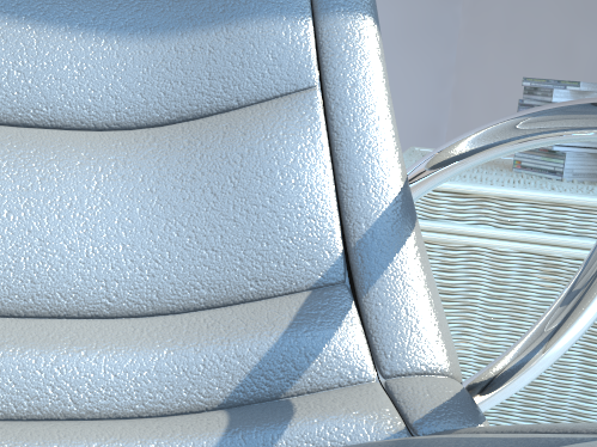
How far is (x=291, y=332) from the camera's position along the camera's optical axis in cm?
90

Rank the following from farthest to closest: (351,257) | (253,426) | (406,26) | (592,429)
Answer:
(406,26), (351,257), (253,426), (592,429)

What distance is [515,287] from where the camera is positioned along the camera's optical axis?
171 centimetres

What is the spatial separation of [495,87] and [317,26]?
111 inches

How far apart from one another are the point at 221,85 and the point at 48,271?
0.26 m

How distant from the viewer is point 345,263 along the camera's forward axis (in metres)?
0.96

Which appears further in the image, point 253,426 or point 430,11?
point 430,11

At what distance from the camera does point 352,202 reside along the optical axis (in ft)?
3.21

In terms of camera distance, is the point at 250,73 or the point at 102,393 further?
the point at 250,73

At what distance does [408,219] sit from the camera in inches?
38.9

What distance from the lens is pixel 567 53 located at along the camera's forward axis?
3.39 m

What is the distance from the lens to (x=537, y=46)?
11.7 ft

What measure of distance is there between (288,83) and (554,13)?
2626 millimetres

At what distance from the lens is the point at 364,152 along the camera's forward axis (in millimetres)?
1003

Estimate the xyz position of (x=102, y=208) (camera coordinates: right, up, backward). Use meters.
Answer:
(-0.17, 0.01, -0.93)

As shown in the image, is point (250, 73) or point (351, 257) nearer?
point (351, 257)

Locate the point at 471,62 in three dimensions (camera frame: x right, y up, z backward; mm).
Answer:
(623, 581, -3944)

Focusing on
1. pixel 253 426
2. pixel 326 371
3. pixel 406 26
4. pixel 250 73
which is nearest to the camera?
pixel 253 426

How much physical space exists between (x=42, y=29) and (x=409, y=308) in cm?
43

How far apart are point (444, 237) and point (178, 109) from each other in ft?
2.61

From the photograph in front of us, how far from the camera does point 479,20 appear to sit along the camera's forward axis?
391cm

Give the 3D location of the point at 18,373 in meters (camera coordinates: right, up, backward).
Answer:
(-0.22, -0.12, -0.82)

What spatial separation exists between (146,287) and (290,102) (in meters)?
0.24
